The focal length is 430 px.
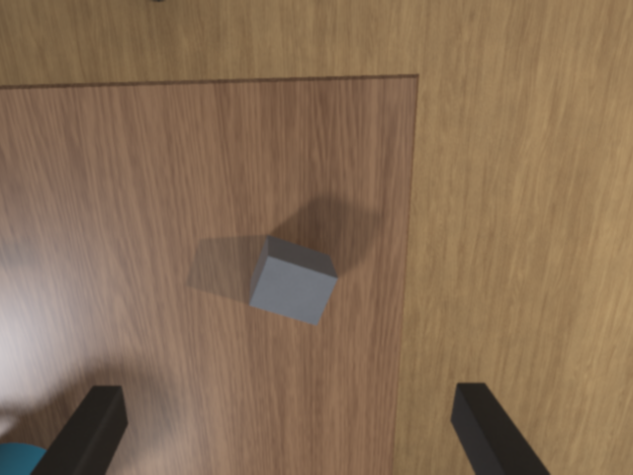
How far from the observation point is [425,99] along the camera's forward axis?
92.5 cm

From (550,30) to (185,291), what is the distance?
97.5 centimetres

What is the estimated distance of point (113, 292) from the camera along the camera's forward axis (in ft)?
0.800

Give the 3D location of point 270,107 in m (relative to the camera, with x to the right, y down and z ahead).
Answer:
(-0.024, -0.067, 0.220)

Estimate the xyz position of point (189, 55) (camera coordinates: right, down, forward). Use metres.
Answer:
(-0.252, -0.359, 0.842)

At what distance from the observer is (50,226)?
22.7cm

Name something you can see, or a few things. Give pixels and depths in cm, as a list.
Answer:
- block (292,280): 21.9 cm

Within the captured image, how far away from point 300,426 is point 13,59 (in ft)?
2.968

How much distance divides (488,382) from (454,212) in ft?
1.683

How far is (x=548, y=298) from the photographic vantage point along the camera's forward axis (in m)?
1.132

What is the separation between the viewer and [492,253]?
1070mm

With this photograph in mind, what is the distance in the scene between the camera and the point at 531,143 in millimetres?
986

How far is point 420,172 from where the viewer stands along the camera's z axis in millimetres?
979

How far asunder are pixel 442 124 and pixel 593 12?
14.30 inches

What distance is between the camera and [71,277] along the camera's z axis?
238mm

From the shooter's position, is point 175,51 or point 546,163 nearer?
point 175,51
